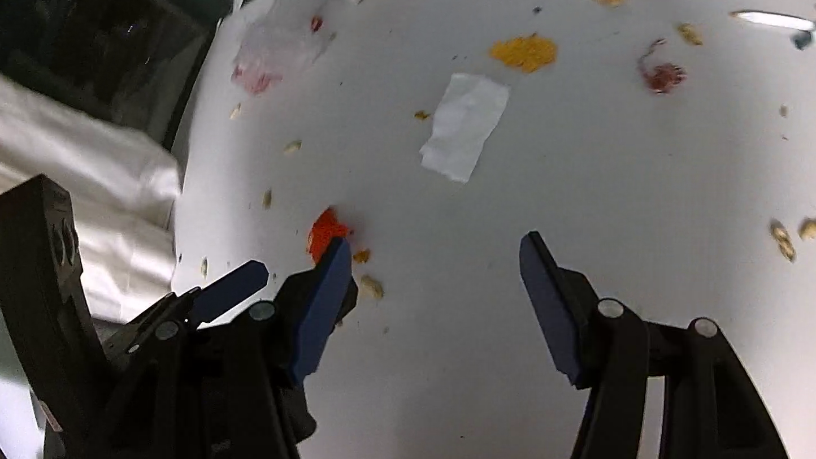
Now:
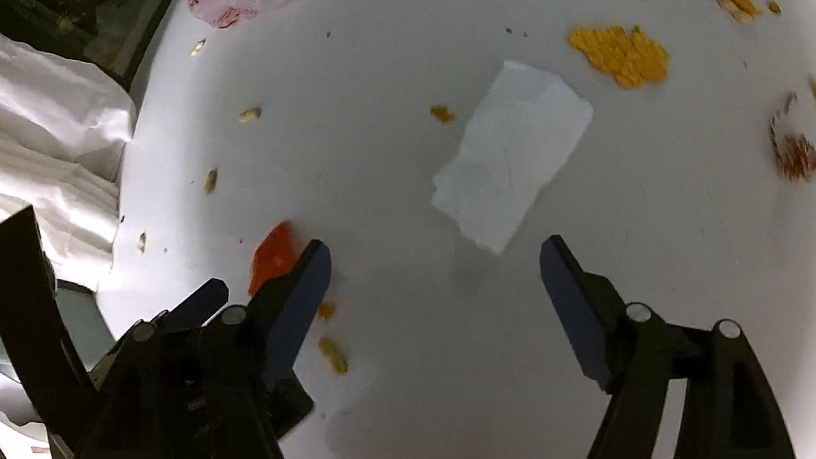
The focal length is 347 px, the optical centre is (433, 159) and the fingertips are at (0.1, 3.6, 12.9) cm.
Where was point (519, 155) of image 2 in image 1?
[468, 124]
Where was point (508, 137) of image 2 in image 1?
[461, 116]
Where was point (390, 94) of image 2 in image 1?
[387, 112]
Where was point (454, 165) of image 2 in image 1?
[432, 139]
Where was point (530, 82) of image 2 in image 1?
[469, 83]
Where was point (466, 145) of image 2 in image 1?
[437, 127]
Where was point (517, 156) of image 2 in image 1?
[467, 125]
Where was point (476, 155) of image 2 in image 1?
[443, 131]
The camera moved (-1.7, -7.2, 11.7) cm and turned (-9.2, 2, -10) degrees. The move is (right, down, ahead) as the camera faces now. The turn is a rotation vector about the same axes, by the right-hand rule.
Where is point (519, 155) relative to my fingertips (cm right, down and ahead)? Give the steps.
Same point in image 1: (468, 124)
Lens distortion: small
Without the rotation = (468, 124) rotated by (9.2, -2, 10) degrees = (467, 73)
Shift in y = 73 - 155 = -82 px
Pixels from centre = 73 - 159 = -86 px
Depth = (focal length · move down - pixels from centre · move ahead) / shift = (347 · (-7.2) - (-86) · 11.7) / (-82) = (-2498.4 - (-1006.2)) / (-82) = -1492.2 / (-82) = 18.2 cm
Right of the camera = (x - centre x) · depth / focal length = (519 - 433) · 18.2 / 347 = 4.5 cm
Down from the camera = (y - centre y) · depth / focal length = (155 - 159) · 18.2 / 347 = -0.2 cm
Offset = (right, down, depth) - fingertips = (4.5, -0.2, 18.2) - (0.1, 3.6, 12.9) = (4.4, -3.8, 5.3) cm
Between the fingers? no
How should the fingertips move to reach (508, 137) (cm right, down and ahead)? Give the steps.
Same point in image 1: (461, 116)
Lens distortion: small
Without the rotation = (461, 116) rotated by (9.2, -2, 10) degrees = (462, 63)
Shift in y = 63 - 137 = -74 px
Pixels from centre = 63 - 159 = -96 px
Depth = (focal length · move down - pixels from centre · move ahead) / shift = (347 · (-7.2) - (-96) · 11.7) / (-74) = (-2498.4 - (-1123.2)) / (-74) = -1375.2 / (-74) = 18.6 cm
Right of the camera = (x - centre x) · depth / focal length = (508 - 433) · 18.6 / 347 = 4.0 cm
Down from the camera = (y - centre y) · depth / focal length = (137 - 159) · 18.6 / 347 = -1.2 cm
Offset = (right, down, depth) - fingertips = (4.0, -1.2, 18.6) - (0.1, 3.6, 12.9) = (3.9, -4.8, 5.7) cm
Between the fingers? no
